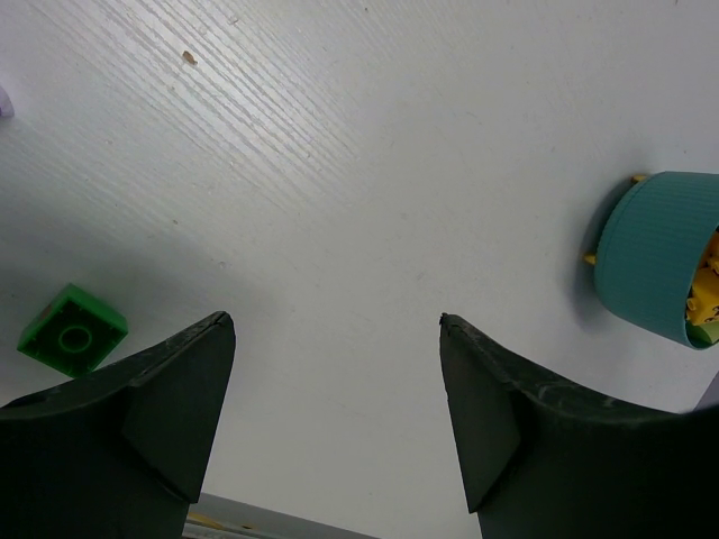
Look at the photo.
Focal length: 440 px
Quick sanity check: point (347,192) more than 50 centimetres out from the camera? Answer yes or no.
no
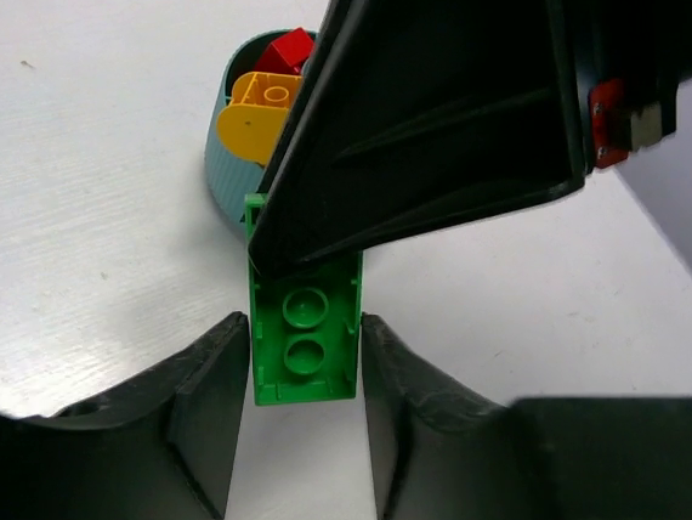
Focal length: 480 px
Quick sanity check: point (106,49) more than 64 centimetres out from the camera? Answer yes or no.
no
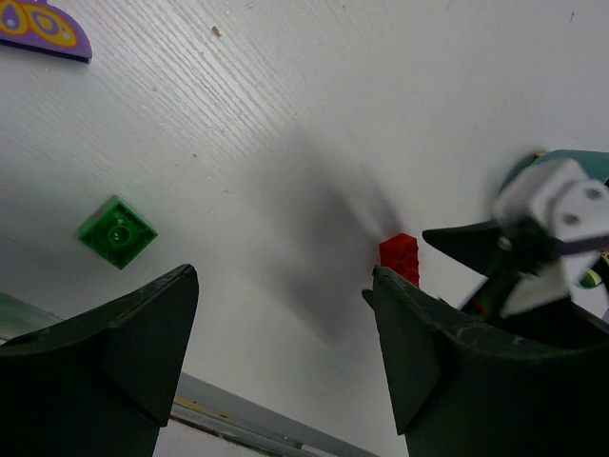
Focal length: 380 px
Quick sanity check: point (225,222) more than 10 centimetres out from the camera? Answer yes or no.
yes
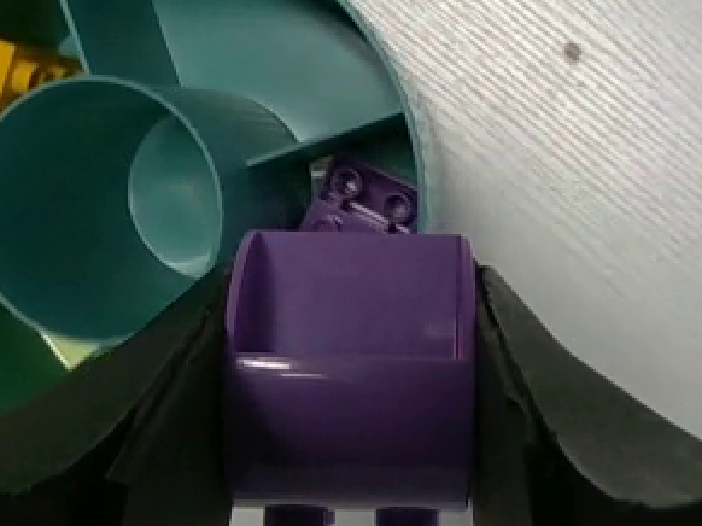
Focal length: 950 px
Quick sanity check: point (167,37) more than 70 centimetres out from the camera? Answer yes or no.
no
